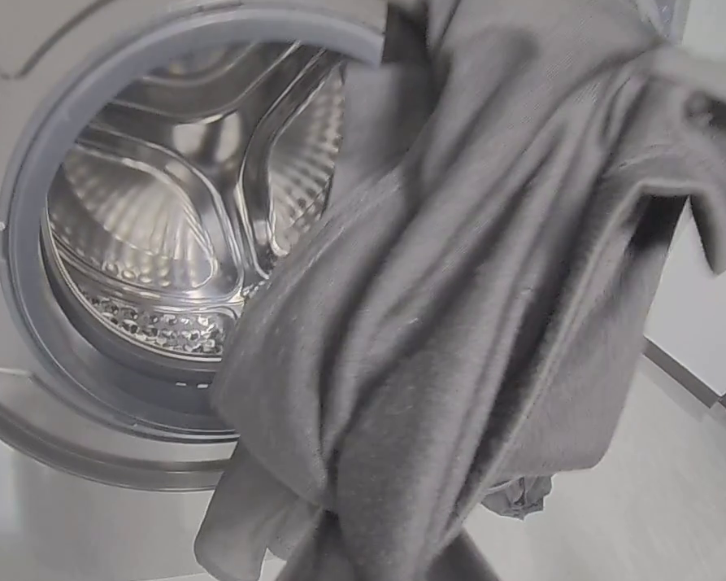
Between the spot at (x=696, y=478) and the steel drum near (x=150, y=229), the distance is 1806mm.
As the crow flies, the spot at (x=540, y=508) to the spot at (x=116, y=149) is 1016mm.
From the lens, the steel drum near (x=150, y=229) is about 499mm away.
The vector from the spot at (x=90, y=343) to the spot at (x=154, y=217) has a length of 251mm.
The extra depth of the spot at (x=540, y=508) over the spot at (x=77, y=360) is 585mm.
